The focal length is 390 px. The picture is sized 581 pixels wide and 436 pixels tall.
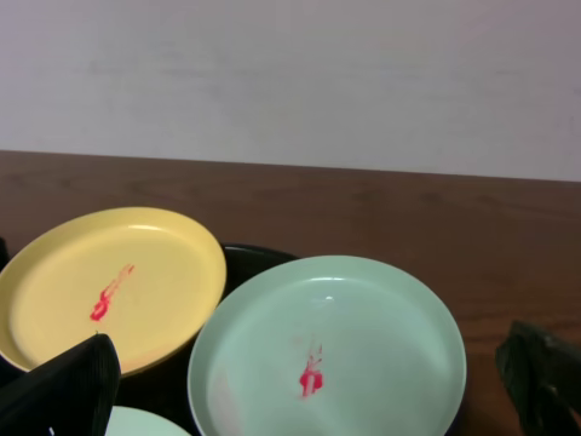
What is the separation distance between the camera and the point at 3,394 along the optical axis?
68 mm

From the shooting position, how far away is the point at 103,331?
0.31 m

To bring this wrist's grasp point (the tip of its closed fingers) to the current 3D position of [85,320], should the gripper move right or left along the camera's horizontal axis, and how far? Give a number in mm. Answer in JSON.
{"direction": "left", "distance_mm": 167}

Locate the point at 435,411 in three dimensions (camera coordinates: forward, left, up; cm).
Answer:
(22.7, -8.5, -11.3)

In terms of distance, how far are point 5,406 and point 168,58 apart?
1.944 feet

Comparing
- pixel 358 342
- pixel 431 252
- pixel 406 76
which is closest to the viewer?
pixel 358 342

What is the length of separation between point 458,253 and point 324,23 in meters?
0.35

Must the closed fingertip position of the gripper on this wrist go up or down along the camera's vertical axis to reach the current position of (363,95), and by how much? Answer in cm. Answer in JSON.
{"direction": "up", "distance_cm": 21.2}

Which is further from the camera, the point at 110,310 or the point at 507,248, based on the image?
the point at 507,248

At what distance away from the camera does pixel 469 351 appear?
12.03 inches

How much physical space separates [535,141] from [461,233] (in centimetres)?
23.2

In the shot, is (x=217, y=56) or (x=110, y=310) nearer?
(x=110, y=310)

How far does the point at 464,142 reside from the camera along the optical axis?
57.9 cm

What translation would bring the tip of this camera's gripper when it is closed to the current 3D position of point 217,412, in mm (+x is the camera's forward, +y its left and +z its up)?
(158, 49, -91)

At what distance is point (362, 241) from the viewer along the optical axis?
0.44 meters

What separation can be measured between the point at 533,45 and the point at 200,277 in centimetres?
51.3

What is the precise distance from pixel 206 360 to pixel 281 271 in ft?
0.31

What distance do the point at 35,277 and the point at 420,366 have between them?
1.052 ft

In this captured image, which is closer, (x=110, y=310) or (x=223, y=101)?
(x=110, y=310)

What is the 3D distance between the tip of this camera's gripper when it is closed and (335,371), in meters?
0.19

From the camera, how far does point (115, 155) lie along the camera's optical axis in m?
0.67

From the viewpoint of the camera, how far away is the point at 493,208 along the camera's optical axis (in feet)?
1.66

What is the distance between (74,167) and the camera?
634 millimetres

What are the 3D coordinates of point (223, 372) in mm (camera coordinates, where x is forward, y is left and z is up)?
(279, 47, -109)

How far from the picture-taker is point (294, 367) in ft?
0.91

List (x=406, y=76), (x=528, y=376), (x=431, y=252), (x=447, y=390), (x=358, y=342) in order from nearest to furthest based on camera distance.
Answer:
1. (x=528, y=376)
2. (x=447, y=390)
3. (x=358, y=342)
4. (x=431, y=252)
5. (x=406, y=76)

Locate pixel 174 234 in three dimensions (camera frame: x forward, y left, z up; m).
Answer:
(0.392, 0.114, -0.016)
